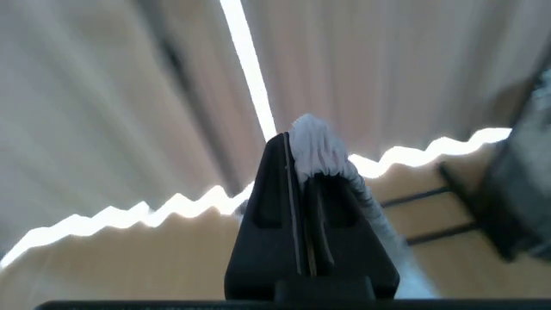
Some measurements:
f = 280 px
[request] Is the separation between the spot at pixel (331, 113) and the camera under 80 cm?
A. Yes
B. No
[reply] B
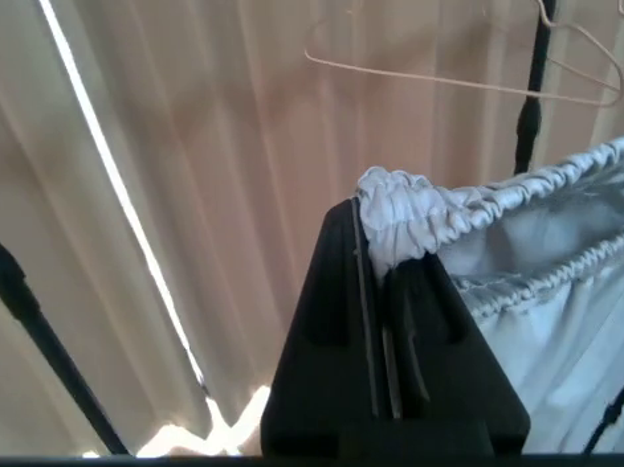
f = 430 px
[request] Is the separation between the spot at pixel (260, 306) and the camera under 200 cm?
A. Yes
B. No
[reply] A
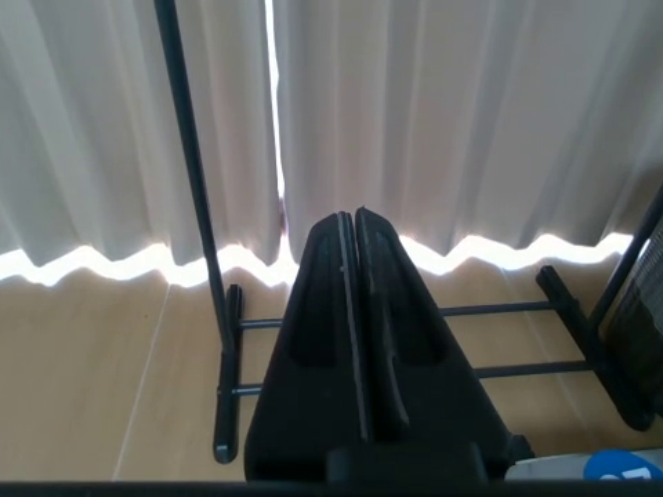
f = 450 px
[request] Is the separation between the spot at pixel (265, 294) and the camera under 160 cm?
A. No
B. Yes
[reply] B
